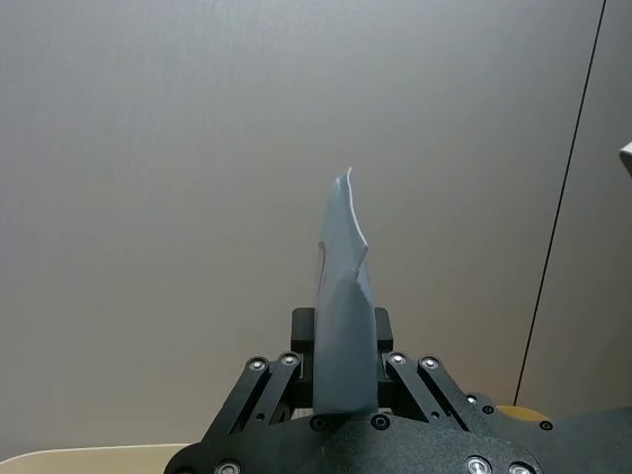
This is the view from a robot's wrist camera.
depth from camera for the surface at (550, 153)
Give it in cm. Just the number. 57.7
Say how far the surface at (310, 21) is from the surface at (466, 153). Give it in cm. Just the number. 23.4
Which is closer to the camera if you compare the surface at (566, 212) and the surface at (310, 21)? surface at (310, 21)
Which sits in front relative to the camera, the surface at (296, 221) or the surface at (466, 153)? surface at (296, 221)
